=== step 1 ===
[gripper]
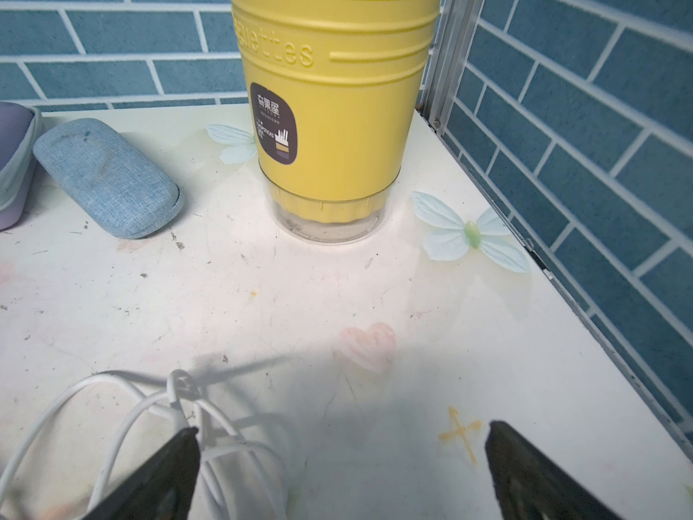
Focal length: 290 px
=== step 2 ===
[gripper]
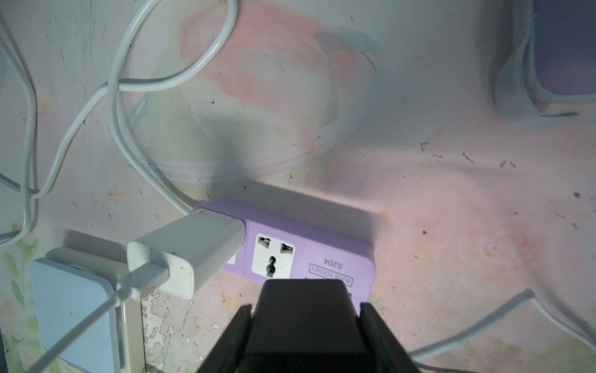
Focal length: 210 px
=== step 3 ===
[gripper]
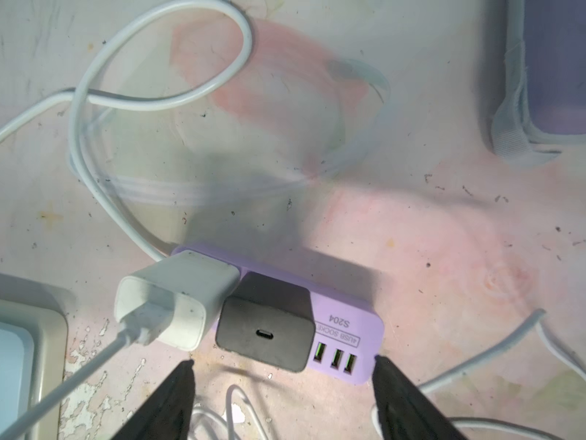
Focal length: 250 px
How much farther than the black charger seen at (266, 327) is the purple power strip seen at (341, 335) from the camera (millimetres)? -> 51
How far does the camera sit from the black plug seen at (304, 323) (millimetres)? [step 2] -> 81
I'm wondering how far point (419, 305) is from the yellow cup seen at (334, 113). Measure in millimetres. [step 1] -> 132
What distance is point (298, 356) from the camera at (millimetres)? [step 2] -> 69
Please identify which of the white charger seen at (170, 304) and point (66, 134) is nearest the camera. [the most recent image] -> white charger seen at (170, 304)
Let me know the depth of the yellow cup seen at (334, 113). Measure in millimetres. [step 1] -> 152
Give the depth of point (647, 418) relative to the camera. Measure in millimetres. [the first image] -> 182
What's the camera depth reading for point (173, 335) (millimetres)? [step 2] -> 254
